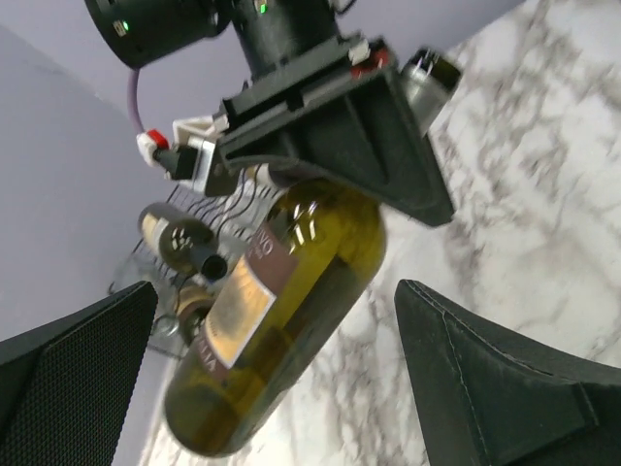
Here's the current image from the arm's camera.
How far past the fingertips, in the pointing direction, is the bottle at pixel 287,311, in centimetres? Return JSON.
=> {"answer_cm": 3.9}
